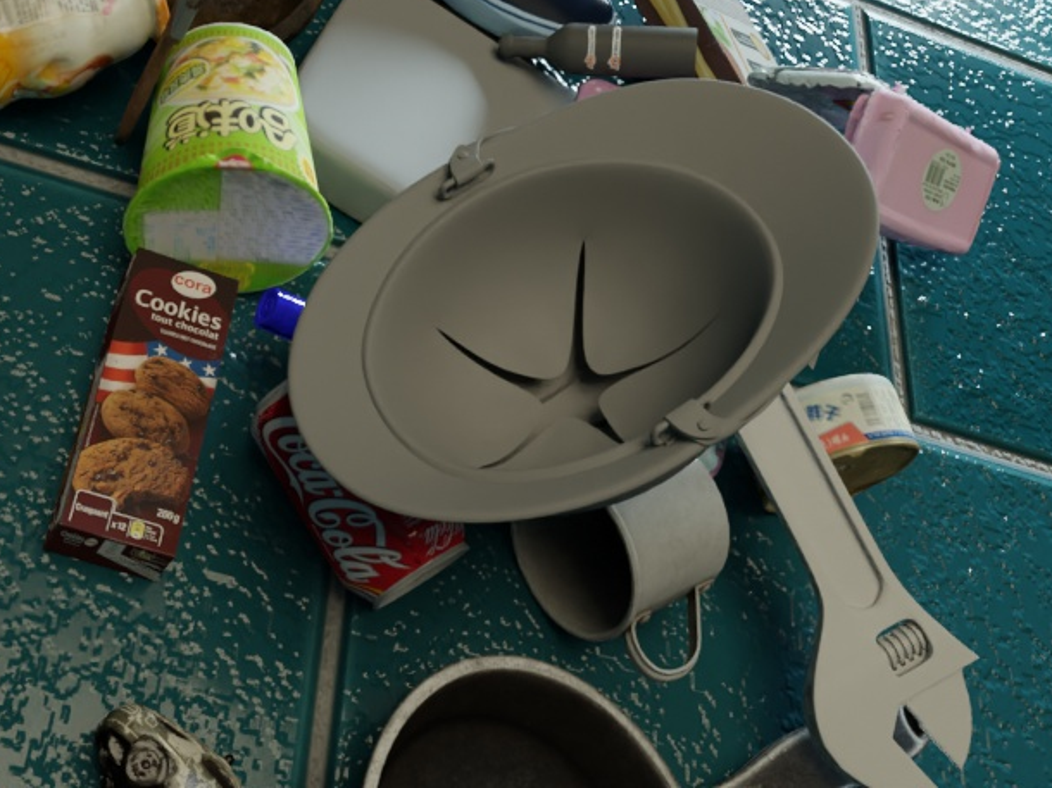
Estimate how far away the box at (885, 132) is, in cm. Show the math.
Opposite edges: (751, 71), (980, 222)
Physical size ~ 16.3 cm
Size in the image = sqrt((980 - 751)**2 + (222 - 71)**2) = 274 px
Focal length ~ 1580 px
Depth = focal length * physical size / size in the image = 1580 * 16.3 / 274 = 94.0 cm
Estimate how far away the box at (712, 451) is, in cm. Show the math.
Opposite edges: (597, 77), (703, 457)
Physical size ~ 21.3 cm
Size in the image = sqrt((703 - 597)**2 + (457 - 77)**2) = 395 px
Depth = focal length * physical size / size in the image = 1580 * 21.3 / 395 = 85.2 cm
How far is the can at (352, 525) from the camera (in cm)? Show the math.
Opposite edges: (257, 405), (454, 562)
Physical size ~ 11.5 cm
Size in the image = sqrt((454 - 257)**2 + (562 - 405)**2) = 252 px
Depth = focal length * physical size / size in the image = 1580 * 11.5 / 252 = 72.1 cm
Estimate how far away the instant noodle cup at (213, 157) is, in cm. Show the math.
Opposite edges: (245, 23), (245, 292)
Physical size ~ 13.2 cm
Size in the image = 292 - 23 = 269 px
Depth = focal length * physical size / size in the image = 1580 * 13.2 / 269 = 77.5 cm
